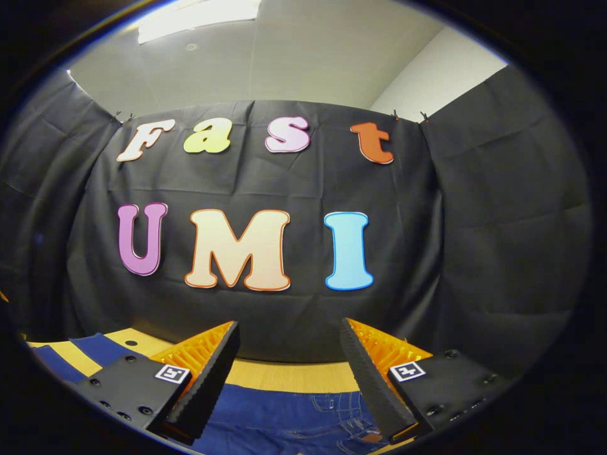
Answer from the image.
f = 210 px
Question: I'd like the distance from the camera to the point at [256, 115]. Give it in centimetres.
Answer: Approx. 90.9 centimetres

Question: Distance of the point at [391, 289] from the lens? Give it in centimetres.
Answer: Approx. 70.2 centimetres

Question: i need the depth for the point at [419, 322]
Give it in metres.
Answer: Approx. 0.683 metres

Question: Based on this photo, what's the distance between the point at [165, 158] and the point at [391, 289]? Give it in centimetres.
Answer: Approx. 119.8 centimetres

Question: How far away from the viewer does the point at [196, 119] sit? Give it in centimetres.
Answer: Approx. 85.6 centimetres

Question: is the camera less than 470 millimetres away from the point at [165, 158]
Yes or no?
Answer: No

